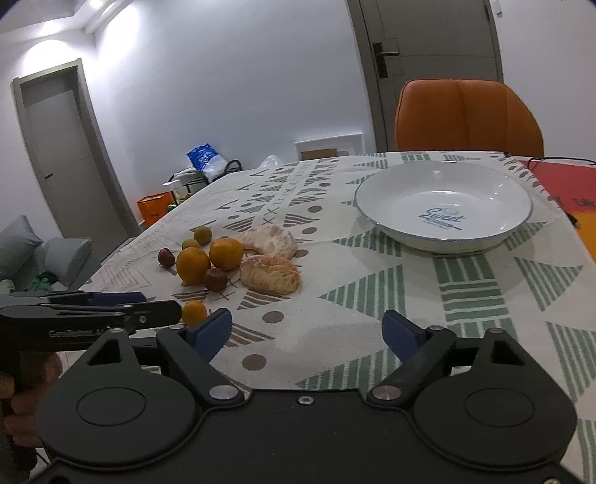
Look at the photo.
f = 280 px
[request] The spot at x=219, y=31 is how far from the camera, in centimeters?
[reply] Roughly 143.6 centimeters.
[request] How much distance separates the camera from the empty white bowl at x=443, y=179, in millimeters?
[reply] The depth is 338 millimeters.
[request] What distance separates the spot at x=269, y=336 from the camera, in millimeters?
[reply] 211 millimeters, roughly.
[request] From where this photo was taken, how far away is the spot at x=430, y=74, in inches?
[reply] About 51.1 inches.
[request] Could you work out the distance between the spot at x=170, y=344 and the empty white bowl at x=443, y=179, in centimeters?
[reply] Roughly 36.9 centimeters in a straight line.
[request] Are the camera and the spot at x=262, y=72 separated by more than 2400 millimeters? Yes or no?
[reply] no
